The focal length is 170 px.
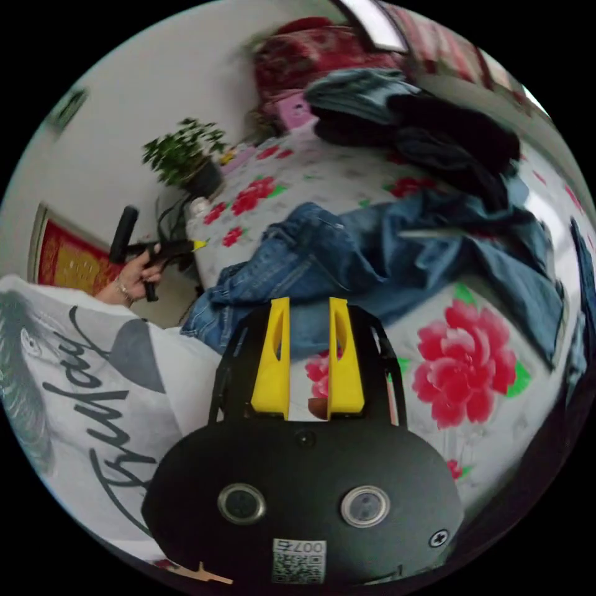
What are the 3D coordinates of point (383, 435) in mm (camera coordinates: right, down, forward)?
(27, 41, 42)

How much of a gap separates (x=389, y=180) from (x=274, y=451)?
17.26 inches

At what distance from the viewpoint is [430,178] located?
10.01 inches

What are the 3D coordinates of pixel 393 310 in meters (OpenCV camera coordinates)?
(0.123, 0.008, 0.208)

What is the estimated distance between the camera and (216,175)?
1.800 ft

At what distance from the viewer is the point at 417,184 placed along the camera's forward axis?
0.857 feet

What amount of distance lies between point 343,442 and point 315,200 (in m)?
0.404

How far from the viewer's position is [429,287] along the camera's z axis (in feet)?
0.619

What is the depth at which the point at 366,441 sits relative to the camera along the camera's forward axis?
0.041m

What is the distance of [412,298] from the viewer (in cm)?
20.2

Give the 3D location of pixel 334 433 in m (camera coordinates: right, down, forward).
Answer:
(0.011, 0.040, 0.044)

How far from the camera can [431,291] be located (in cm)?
19.6

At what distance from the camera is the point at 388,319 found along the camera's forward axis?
0.692ft

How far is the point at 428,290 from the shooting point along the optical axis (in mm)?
194
